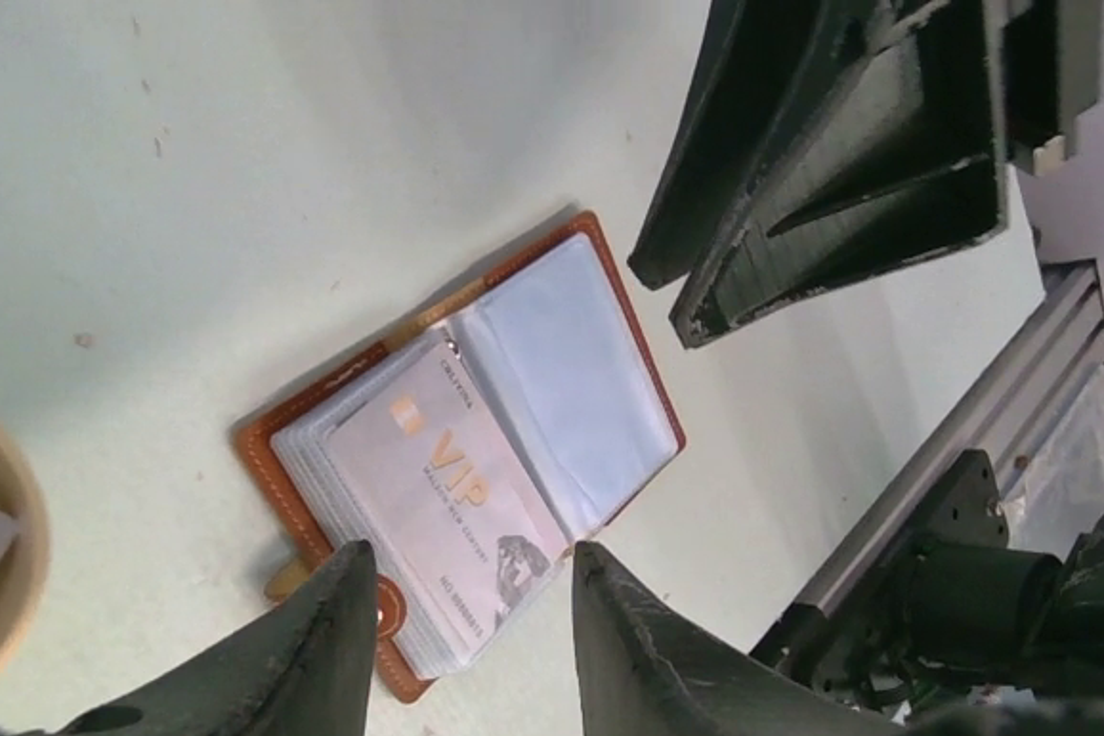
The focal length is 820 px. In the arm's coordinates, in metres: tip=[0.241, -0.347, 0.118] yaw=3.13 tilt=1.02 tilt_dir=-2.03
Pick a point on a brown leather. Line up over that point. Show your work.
Brown leather: pixel (266, 425)
Going straight down, the gripper lands at: (258, 522)
Gap right in the image ≈ 0.002 m
Gap up in the image ≈ 0.029 m
Image right, in the arm's axes = (cos(yaw), sin(yaw)) = (cos(3.13), sin(3.13)) = (-1.000, 0.012)
Image up, in the arm's axes = (-sin(yaw), cos(yaw)) = (-0.012, -1.000)
Move = gap right × image right + gap up × image up = 0.002 × (-1.000, 0.012) + 0.029 × (-0.012, -1.000) = (-0.002, -0.029) m
Goal = tip + move = (0.241, -0.347) + (-0.002, -0.029) = (0.239, -0.376) m
Distance to move = √((-0.002)² + (-0.029)²) = 0.029 m
Lined up to begin with (within 0.02 m)? 0.029 ≥ 0.02, so no
